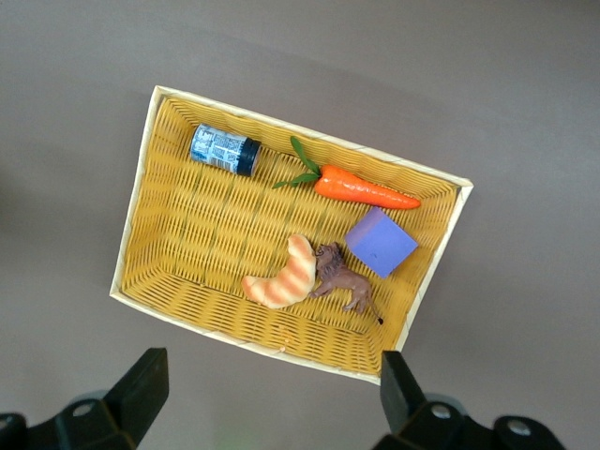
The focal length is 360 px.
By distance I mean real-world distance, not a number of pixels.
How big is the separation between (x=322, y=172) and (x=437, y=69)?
19.8 cm

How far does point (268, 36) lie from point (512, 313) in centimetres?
51.2

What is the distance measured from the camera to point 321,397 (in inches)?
22.24

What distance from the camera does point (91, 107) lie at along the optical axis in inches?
19.05

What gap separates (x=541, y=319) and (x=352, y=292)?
28.5cm

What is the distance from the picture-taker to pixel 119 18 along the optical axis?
18.09 inches

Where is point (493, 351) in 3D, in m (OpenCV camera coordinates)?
(0.285, 0.186, 0.537)

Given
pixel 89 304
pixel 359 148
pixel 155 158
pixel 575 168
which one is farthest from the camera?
pixel 89 304

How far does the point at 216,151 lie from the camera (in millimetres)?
436

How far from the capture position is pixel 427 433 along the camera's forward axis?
0.094 metres

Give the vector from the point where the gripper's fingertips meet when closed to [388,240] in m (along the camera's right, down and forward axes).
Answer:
(0.115, -0.043, 0.277)

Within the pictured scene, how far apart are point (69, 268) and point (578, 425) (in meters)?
0.809

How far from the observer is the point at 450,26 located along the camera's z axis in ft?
1.474

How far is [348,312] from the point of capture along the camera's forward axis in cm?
52.3

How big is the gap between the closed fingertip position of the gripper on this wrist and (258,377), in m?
0.438

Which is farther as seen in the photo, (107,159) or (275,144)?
(107,159)

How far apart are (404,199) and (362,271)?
11.7 centimetres

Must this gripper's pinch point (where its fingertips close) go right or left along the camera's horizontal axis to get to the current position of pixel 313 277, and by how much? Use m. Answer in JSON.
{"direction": "right", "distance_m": 0.026}

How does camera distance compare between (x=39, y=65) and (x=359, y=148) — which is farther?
(x=39, y=65)

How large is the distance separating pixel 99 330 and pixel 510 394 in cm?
63.8

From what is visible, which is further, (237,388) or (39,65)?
(237,388)

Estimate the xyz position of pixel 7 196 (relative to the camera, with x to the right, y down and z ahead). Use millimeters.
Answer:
(-421, -43, 514)

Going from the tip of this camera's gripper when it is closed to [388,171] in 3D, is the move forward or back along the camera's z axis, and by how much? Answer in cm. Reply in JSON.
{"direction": "forward", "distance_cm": 27.9}

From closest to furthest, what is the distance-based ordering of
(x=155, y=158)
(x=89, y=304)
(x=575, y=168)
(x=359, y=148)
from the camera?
(x=359, y=148) → (x=155, y=158) → (x=575, y=168) → (x=89, y=304)

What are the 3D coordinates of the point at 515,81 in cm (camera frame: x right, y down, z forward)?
(27.2, -18.6, 46.0)

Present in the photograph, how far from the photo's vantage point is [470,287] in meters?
0.518

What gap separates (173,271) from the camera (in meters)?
0.527
